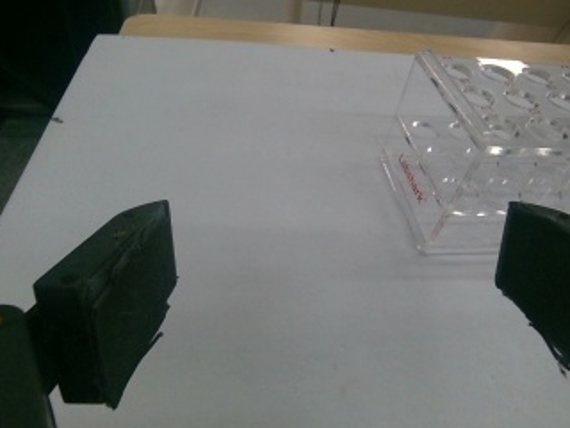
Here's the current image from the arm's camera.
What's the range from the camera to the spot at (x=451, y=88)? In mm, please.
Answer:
178
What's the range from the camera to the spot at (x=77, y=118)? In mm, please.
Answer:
248
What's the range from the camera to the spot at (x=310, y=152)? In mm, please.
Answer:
250
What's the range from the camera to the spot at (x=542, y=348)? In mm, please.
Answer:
171
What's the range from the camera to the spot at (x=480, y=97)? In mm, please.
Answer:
180
